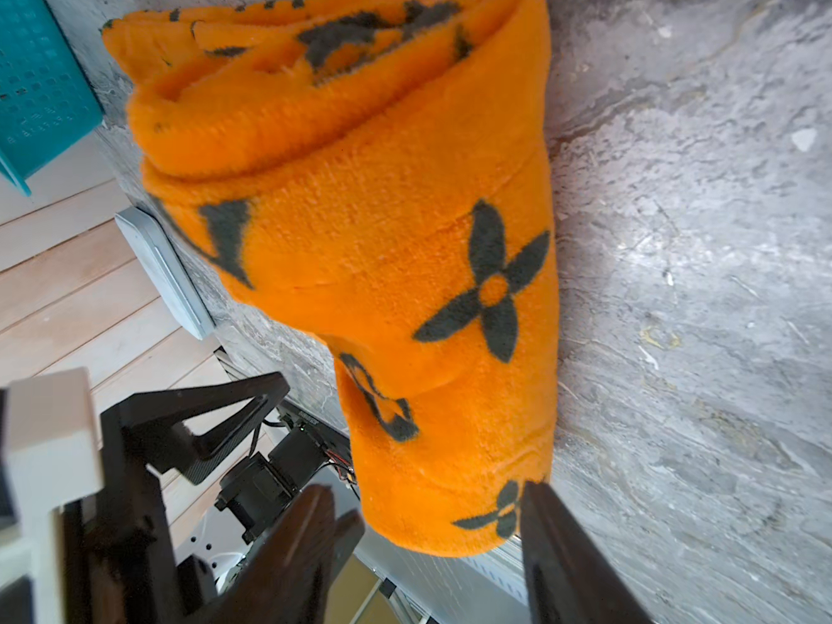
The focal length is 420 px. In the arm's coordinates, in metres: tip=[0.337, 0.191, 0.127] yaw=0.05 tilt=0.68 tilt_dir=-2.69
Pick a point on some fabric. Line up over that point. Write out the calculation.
Fabric: pixel (335, 121)
Going straight down, the gripper lands at: (616, 241)
Gap right in the picture ≈ -0.049 m
Gap up in the picture ≈ 0.063 m
Picture right, in the arm's axes = (cos(yaw), sin(yaw)) = (cos(0.05), sin(0.05)) = (0.999, 0.050)
Picture up, in the arm's axes = (-sin(yaw), cos(yaw)) = (-0.050, 0.999)
Move = gap right × picture right + gap up × picture up = -0.049 × (0.999, 0.050) + 0.063 × (-0.050, 0.999) = (-0.052, 0.060) m
Goal = tip + move = (0.337, 0.191) + (-0.052, 0.060) = (0.285, 0.251) m
Distance to move = √((-0.052)² + 0.060²) = 0.079 m
Lined up to begin with (within 0.02 m)? 0.079 ≥ 0.02, so no
